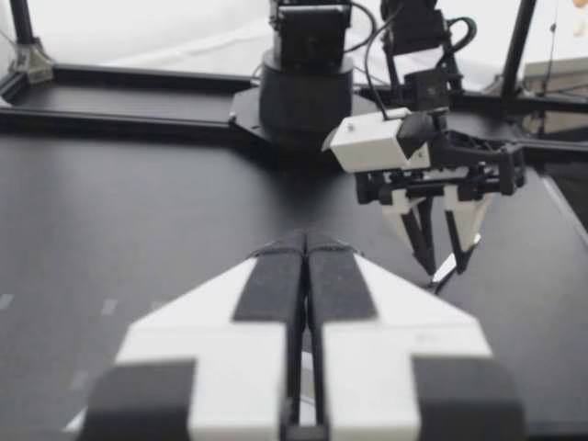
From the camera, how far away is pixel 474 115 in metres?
0.854

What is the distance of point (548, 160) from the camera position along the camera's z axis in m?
0.754

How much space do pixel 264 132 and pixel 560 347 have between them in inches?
16.55

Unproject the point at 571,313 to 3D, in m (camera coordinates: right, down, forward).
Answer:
(0.229, 0.085, 0.516)

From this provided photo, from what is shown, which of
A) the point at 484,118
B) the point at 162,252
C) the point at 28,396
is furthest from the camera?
the point at 484,118

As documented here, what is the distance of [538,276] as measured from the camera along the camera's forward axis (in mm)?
558

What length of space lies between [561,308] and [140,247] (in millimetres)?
391

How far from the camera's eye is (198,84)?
2.894 ft

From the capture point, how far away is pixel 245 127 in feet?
2.411

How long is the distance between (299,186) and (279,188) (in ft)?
0.074

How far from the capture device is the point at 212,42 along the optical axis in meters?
1.038

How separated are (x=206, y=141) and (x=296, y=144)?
0.119m

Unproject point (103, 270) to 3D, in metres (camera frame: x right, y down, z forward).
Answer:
(-0.188, 0.048, 0.528)

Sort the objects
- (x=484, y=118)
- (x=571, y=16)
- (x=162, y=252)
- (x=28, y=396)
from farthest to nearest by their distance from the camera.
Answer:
(x=571, y=16), (x=484, y=118), (x=162, y=252), (x=28, y=396)

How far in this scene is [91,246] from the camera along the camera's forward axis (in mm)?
554

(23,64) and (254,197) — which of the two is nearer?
(254,197)

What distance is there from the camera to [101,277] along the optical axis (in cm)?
51.9

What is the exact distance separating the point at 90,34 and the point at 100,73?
0.166m

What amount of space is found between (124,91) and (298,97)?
0.303m

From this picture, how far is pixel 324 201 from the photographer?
0.643m

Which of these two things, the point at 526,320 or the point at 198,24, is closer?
the point at 526,320

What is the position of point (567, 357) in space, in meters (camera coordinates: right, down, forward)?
(0.205, 0.113, 0.471)

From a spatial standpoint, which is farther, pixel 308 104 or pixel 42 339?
pixel 308 104
